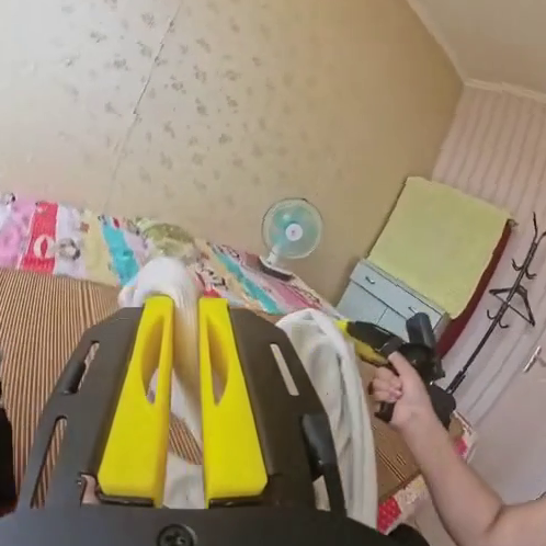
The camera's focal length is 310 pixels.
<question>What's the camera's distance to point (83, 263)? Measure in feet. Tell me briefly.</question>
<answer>3.7 feet from the camera.</answer>
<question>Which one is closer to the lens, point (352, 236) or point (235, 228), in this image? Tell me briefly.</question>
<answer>Point (235, 228), by the look of it.</answer>
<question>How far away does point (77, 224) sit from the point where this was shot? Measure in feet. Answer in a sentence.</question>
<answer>It's about 4.9 feet away.</answer>
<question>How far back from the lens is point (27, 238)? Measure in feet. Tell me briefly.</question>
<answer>3.5 feet from the camera.</answer>
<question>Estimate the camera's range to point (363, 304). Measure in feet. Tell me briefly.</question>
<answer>Estimated at 10.8 feet.</answer>
